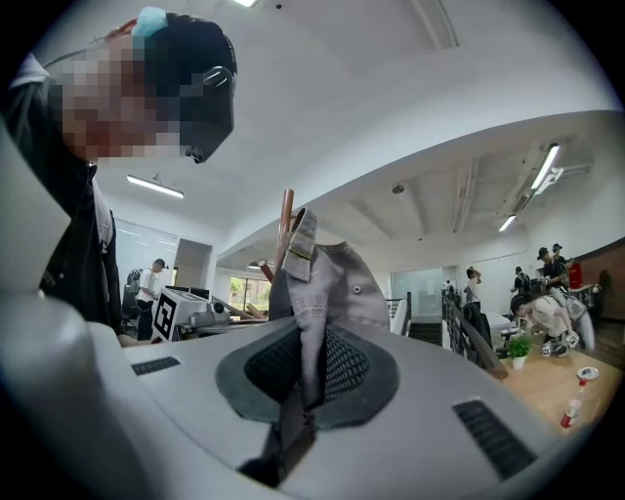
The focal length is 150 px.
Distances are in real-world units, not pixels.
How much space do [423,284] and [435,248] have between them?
5.468ft

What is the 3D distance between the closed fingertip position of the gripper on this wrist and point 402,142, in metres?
1.117

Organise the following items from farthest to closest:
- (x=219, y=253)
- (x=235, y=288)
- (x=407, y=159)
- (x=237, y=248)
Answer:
(x=235, y=288) → (x=219, y=253) → (x=237, y=248) → (x=407, y=159)

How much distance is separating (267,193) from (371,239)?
502.5 centimetres

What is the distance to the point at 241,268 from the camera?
651.7cm

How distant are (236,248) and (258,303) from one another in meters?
4.669

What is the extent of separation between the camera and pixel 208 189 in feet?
10.566

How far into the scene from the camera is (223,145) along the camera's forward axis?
6.968 feet

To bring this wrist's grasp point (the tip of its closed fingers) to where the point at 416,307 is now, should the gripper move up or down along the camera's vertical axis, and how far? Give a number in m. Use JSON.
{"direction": "down", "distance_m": 2.521}

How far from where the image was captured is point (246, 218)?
8.180ft

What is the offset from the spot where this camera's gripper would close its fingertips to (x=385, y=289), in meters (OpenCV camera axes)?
(3.207, 1.871, 6.053)

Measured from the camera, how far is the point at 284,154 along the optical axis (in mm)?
2093

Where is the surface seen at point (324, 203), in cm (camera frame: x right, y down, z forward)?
(9.2, -37.9, 126.0)

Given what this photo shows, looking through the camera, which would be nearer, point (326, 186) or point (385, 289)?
point (326, 186)

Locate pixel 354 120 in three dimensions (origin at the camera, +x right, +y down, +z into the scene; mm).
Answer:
(395, -1255, 1178)

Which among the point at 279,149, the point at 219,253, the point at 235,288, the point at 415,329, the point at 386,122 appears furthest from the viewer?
the point at 235,288

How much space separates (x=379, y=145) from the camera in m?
0.875

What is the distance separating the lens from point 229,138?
6.573 ft

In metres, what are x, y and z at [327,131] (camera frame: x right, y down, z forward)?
(0.153, -1.319, 1.433)

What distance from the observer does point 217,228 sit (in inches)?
138.05

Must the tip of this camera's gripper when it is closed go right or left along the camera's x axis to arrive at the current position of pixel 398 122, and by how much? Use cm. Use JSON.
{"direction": "right", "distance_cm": 62.1}

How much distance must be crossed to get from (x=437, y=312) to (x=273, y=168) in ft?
23.819

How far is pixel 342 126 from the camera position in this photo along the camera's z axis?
1.281m

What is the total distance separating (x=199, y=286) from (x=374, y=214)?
18.176ft

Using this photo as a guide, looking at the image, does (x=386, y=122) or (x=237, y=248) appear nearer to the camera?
(x=386, y=122)

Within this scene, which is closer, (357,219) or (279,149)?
(279,149)

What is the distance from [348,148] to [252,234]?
1.667 meters
